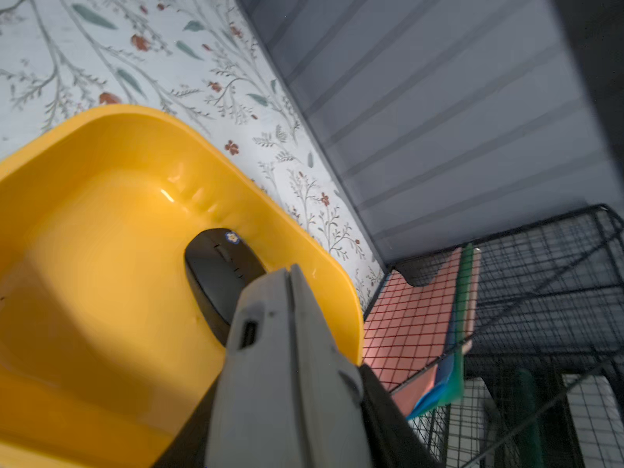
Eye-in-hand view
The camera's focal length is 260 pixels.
the surface at [500, 16] distance to camera (millimetres) ... 271
depth gap the surface at [200, 130] vs the surface at [177, 159] (millimetres) ... 85
measured distance the surface at [500, 16] to the surface at [337, 88] (millimetres) ... 188
